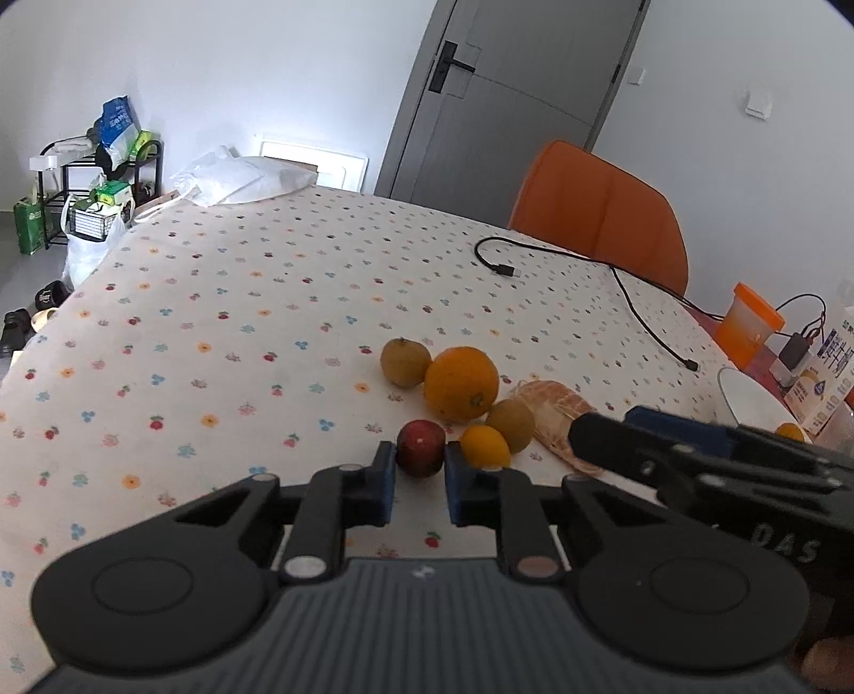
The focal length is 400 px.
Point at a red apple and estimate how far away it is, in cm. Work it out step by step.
Pixel: (420, 446)
Edge pixels: (421, 419), (421, 478)
Span in pixels = 478 - 419 = 59 px
Actual span: about 2.3 cm
Depth = focal length * actual span / span in pixels = 400 * 2.3 / 59 = 15.6 cm
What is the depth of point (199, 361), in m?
0.185
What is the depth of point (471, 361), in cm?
19.6
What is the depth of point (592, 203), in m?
0.735
